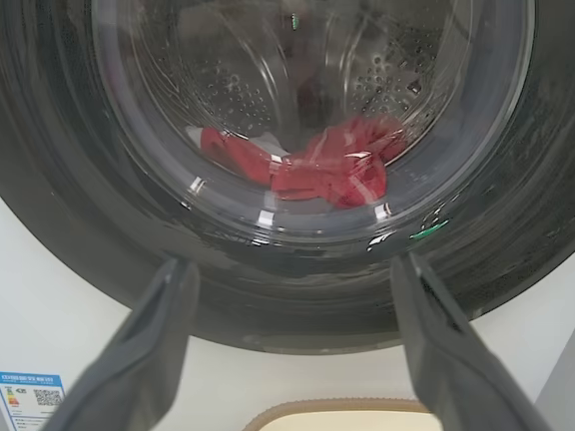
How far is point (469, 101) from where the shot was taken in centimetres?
35.6

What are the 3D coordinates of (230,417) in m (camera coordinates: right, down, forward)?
(-0.059, 0.208, 0.520)

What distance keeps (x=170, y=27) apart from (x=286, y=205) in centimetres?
16.8

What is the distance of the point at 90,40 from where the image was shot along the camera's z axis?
0.317m

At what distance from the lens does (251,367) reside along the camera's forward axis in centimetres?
48.1

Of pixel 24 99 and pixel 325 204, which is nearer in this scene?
pixel 24 99

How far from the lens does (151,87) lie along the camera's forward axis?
1.210ft

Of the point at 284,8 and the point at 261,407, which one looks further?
the point at 261,407

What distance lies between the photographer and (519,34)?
30.8 centimetres

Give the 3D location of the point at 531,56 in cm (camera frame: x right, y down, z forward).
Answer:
(15.9, -10.3, 30.5)

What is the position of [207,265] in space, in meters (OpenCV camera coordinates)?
(-0.060, 0.038, 0.375)

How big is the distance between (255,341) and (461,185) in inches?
8.09

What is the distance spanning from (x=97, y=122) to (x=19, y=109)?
0.158 feet

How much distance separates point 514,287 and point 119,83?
1.086 feet

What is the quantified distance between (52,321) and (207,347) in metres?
0.137

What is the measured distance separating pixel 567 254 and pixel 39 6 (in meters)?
0.395

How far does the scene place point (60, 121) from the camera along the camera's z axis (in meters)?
0.322

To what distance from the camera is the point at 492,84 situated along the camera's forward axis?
0.337 meters

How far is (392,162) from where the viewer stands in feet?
1.356

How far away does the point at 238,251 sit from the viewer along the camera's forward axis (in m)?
0.380

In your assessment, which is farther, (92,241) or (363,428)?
(363,428)
